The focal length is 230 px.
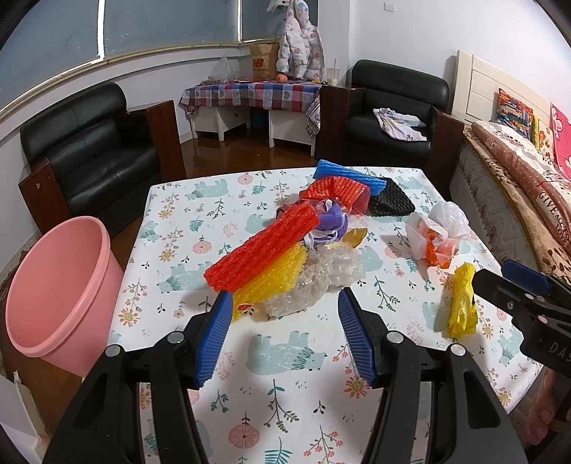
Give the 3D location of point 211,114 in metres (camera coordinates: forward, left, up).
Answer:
(1.755, 0.655, 1.036)

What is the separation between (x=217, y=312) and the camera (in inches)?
3.75

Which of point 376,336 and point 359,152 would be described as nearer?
point 376,336

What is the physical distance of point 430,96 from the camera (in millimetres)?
1238

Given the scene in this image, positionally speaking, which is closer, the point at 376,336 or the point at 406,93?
the point at 376,336

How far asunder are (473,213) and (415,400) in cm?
104.5

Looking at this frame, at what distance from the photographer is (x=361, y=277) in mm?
229

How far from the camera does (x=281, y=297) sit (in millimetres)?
172

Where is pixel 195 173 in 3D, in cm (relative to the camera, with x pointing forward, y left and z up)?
(143.5, 61.0, 39.9)

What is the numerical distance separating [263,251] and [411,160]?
1304mm

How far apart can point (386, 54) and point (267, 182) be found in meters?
1.918

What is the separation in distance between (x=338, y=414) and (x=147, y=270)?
0.783 feet

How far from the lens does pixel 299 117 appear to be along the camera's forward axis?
57.35 inches

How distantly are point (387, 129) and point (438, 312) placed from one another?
4.089 ft

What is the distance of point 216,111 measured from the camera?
170.9 cm

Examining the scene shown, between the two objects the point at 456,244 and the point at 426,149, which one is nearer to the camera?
the point at 456,244

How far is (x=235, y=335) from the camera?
0.181 m

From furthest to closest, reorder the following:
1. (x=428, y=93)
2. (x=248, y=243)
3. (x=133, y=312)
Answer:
(x=428, y=93) → (x=133, y=312) → (x=248, y=243)

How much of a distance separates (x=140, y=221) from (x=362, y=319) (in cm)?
123.7

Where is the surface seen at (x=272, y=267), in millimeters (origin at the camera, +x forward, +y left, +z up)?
(157, 9, -25)

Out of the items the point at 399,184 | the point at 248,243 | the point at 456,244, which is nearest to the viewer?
the point at 248,243

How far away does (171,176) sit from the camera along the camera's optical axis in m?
1.156

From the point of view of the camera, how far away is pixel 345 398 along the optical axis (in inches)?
5.39
